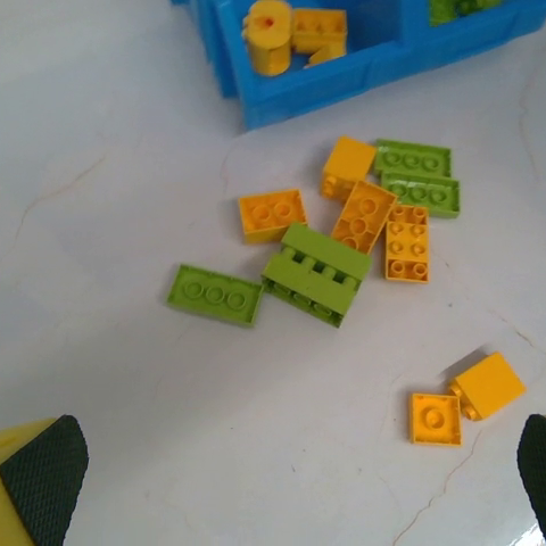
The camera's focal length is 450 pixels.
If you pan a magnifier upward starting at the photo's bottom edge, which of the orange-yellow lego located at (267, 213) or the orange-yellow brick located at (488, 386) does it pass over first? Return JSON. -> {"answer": "the orange-yellow brick"}
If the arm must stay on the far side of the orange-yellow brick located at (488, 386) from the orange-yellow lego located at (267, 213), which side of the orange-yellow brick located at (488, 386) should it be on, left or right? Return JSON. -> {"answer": "right"}
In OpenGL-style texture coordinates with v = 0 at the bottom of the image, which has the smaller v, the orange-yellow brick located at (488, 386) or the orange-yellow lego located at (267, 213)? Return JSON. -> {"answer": "the orange-yellow brick"}
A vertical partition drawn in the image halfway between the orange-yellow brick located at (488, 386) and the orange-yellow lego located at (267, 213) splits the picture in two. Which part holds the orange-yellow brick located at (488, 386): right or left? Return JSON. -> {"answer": "right"}
